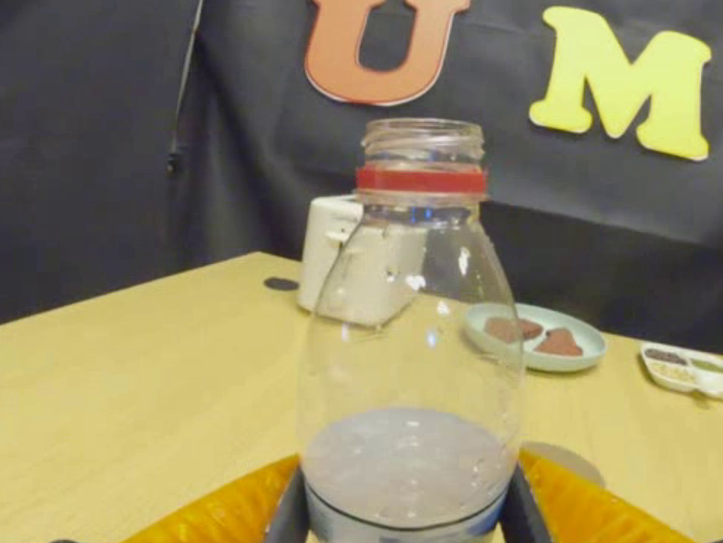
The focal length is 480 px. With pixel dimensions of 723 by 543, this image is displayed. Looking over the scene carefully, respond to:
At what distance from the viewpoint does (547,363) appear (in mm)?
507

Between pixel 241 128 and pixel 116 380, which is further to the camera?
pixel 241 128

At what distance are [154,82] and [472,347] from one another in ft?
3.139

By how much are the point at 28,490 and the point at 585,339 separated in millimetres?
645

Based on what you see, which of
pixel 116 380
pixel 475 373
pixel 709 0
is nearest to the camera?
pixel 475 373

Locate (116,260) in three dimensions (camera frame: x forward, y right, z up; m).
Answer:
(0.864, -0.485, 0.026)

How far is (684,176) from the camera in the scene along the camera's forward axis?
2.270 feet

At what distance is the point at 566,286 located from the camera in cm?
76.9

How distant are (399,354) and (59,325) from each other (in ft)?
1.580

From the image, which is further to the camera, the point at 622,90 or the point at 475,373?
the point at 622,90

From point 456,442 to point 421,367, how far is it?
2.3 cm

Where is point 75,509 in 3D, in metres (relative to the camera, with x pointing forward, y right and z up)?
(0.223, -0.181, -0.166)

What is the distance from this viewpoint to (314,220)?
22.30 inches

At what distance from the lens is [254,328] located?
0.537 metres

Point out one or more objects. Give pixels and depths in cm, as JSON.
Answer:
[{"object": "orange coaster", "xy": [213, 531], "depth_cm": 9.9}, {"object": "upright bottle", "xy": [411, 377], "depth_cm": 10.1}, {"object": "pale wooden bench", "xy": [66, 392], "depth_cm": 33.9}]

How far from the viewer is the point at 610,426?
0.404 m

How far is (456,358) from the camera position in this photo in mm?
102

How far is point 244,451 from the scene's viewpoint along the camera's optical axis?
1.059ft
